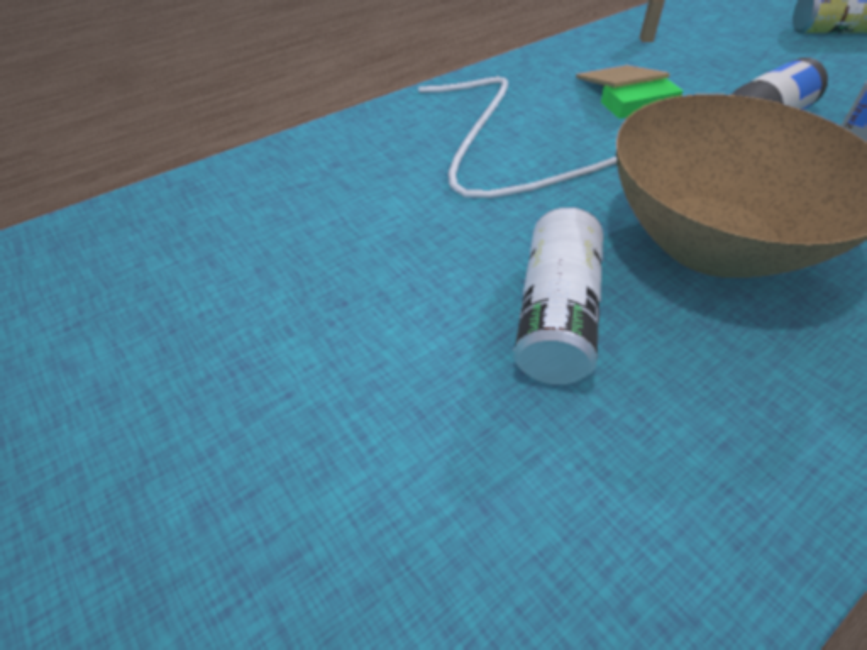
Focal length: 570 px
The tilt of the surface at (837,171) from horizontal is 63 deg.
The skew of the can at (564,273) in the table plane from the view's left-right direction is 77 deg.
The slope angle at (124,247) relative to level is 0 deg.
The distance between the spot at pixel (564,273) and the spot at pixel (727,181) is 23 cm.
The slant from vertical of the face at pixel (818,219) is 39 deg.
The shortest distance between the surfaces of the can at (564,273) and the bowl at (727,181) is 3 cm.
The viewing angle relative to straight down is 41 deg.
